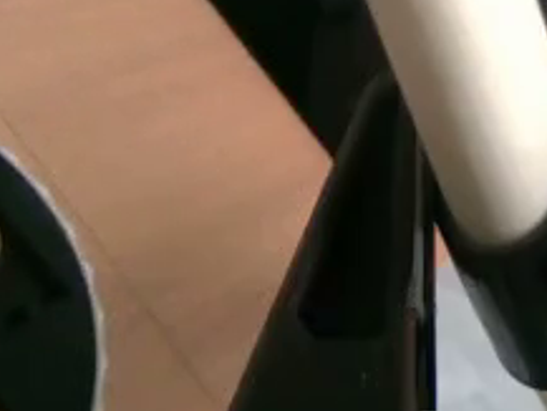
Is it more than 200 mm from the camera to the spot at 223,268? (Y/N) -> Y
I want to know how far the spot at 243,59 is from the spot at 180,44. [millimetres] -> Close to 49 mm.
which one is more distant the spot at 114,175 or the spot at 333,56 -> I think the spot at 333,56.
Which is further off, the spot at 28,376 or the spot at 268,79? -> The spot at 268,79 lies farther out.
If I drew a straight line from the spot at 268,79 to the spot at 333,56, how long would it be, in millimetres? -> Roughly 84 mm in a straight line.
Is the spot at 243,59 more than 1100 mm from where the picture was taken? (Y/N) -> N
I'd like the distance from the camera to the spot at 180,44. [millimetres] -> I'd estimate 572 mm.
